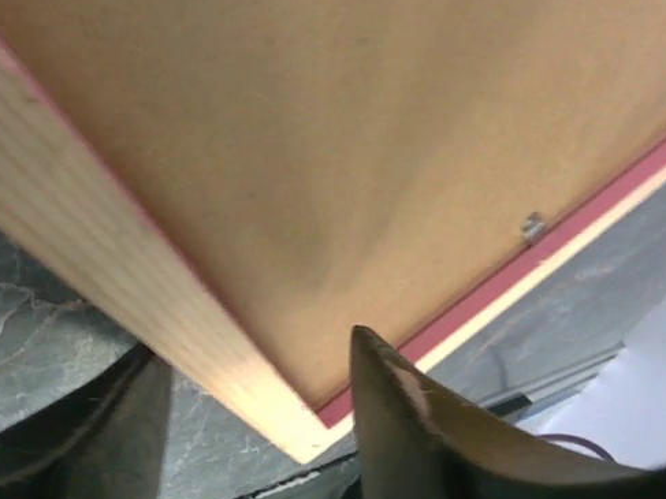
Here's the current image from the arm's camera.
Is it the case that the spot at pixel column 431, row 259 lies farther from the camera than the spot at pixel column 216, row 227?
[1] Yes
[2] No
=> 1
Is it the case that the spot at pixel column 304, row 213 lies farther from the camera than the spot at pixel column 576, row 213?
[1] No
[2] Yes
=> 1
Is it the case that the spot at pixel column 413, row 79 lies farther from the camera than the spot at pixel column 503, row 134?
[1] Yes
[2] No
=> 2
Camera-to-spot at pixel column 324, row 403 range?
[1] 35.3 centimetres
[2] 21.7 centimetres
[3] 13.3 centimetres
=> 2
